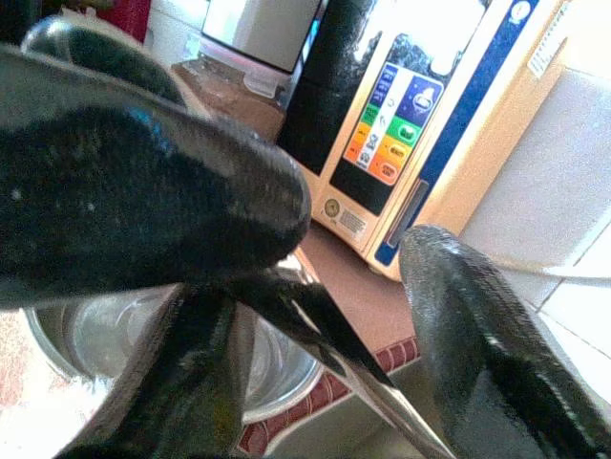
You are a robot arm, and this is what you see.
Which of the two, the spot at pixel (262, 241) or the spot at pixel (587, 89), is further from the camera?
spot at pixel (587, 89)
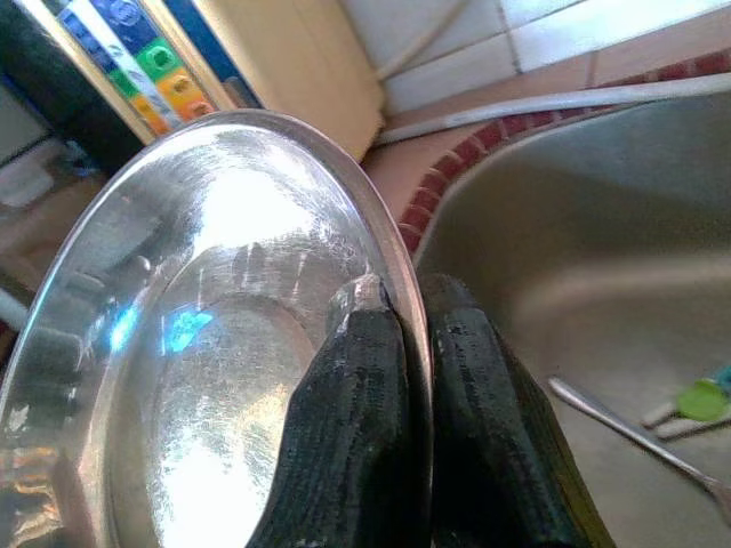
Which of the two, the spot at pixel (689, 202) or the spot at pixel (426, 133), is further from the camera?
spot at pixel (426, 133)
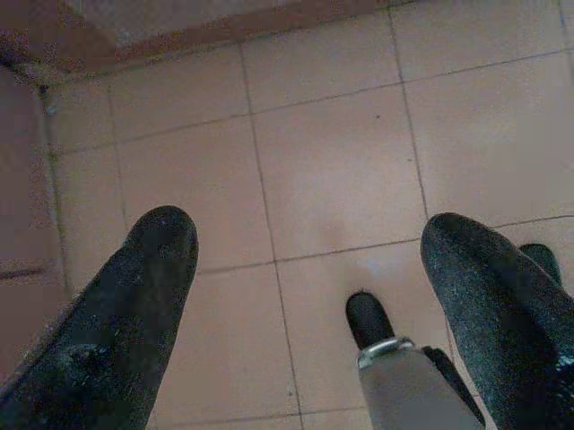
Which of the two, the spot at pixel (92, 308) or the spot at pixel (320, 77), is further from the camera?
spot at pixel (320, 77)
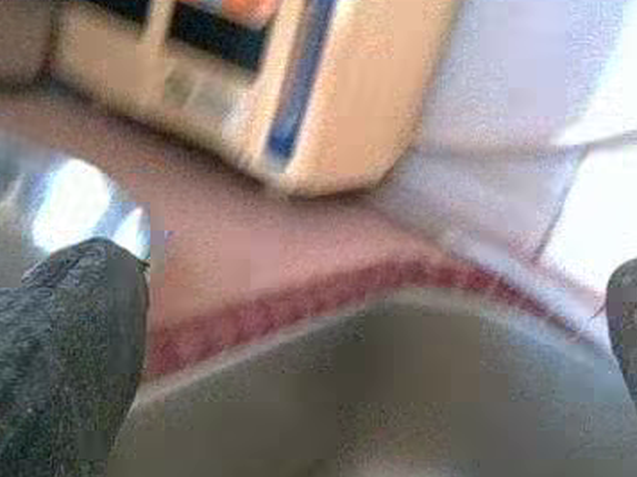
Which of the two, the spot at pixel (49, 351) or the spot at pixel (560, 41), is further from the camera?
spot at pixel (560, 41)
